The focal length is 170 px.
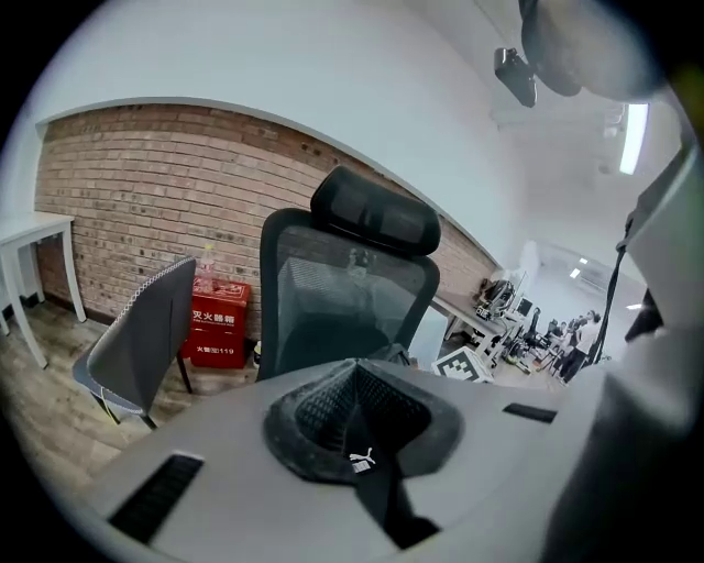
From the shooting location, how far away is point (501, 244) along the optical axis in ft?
5.83

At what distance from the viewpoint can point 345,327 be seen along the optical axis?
43.3 cm

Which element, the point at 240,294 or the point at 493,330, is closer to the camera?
the point at 240,294

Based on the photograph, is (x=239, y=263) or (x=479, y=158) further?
(x=479, y=158)

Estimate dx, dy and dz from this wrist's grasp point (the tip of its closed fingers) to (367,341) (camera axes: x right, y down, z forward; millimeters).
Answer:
(42, 121, 348)

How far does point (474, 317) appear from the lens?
3.601 feet

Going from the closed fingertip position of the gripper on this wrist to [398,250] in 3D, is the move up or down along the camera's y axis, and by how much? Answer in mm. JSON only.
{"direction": "up", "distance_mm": 136}

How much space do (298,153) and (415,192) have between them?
764mm

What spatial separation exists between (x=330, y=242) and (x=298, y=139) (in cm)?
74.7

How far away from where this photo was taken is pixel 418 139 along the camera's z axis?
2.648 feet

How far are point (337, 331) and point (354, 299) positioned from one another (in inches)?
3.79

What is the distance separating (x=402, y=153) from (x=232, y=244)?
3.551ft

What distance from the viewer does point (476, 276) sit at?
6.577ft

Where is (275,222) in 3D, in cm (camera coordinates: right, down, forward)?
(-16.3, -12.7, 33.7)

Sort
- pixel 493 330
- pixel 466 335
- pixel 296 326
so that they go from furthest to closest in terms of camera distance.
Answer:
pixel 466 335
pixel 493 330
pixel 296 326

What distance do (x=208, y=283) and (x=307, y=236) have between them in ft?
2.23

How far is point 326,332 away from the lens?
16.40 inches

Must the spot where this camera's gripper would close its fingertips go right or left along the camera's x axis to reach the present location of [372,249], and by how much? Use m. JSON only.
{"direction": "right", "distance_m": 0.049}

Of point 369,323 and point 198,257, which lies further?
point 198,257

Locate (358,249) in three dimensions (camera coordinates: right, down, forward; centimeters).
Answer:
(2.0, -8.0, 41.7)

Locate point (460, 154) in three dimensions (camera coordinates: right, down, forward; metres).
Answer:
(0.852, -0.979, 0.968)

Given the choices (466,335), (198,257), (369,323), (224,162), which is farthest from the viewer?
(466,335)

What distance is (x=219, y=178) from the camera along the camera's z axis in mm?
624

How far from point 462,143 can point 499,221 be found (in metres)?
1.18

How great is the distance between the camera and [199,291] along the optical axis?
25.04 inches

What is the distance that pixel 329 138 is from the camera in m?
0.66

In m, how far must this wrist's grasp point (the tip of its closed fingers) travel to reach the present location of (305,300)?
0.30
